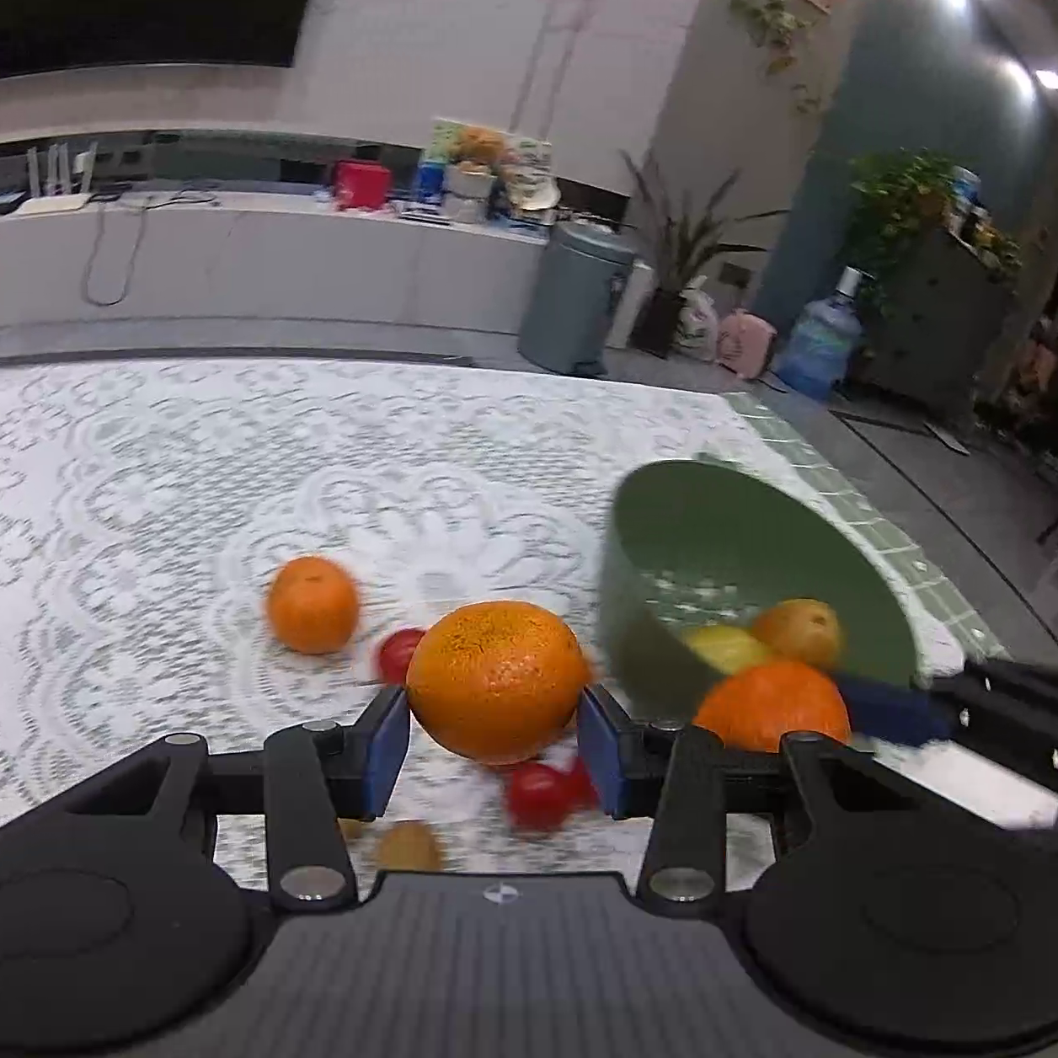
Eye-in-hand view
[request] width check, the large orange at (498, 674) vs 6.1 cm: is it wider
Yes or no?
[reply] no
[request] The large orange at (498, 674) and the grey bin: which one is nearer to the camera?
[reply] The nearer one is the large orange.
[request] What distance is the green bowl from the camera at?
[reply] I'd say 40.0 cm.
